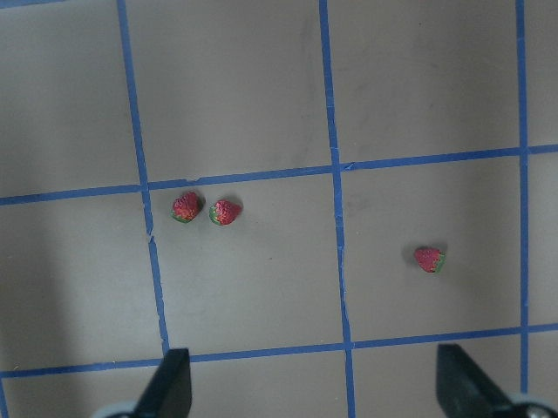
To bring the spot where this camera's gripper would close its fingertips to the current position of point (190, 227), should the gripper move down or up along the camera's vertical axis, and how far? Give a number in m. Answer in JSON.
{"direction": "up", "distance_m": 0.036}

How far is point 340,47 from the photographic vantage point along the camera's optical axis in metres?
0.491

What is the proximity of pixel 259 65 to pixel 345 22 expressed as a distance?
11.6 centimetres

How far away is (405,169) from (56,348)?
52.0 cm

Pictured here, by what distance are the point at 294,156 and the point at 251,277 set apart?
16.7 centimetres

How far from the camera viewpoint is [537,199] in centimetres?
51.5

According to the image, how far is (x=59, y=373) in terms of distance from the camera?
549 millimetres

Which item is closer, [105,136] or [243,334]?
[105,136]

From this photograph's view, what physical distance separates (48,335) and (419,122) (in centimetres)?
56.1

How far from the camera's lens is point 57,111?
19.77 inches

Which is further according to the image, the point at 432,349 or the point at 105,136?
the point at 432,349

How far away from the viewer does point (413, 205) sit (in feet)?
1.697

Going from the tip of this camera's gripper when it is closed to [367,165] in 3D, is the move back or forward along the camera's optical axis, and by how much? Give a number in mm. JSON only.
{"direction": "forward", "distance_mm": 350}

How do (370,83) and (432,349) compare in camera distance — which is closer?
(370,83)

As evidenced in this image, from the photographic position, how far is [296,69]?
0.495 m

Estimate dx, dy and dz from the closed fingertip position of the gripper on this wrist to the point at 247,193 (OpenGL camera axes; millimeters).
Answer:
(-54, 79, -355)

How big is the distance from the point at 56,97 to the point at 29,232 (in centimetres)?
17.8

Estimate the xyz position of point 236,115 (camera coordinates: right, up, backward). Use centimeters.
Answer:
(-5.4, 11.8, -50.2)

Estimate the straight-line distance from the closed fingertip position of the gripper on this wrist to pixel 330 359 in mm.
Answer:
414

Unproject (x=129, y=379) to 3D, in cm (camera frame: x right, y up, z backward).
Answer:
(-20.5, -23.0, -55.0)

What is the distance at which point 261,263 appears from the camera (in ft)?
1.731

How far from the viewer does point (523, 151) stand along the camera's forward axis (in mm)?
507

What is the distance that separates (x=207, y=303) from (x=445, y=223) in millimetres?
326

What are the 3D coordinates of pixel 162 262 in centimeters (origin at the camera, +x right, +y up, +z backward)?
(-15.3, -6.8, -52.8)

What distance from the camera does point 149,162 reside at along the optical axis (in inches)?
20.09
